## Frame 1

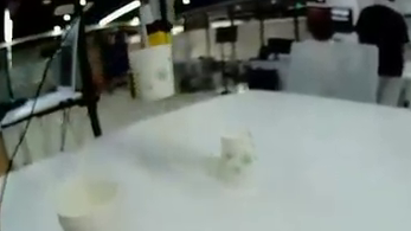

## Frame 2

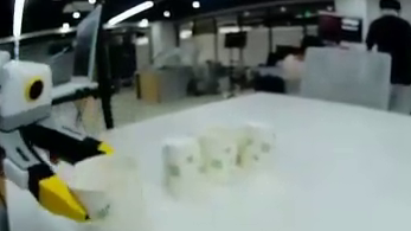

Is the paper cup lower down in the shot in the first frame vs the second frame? No.
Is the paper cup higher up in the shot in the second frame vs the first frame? No.
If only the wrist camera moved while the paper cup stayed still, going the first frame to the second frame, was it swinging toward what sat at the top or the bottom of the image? The top.
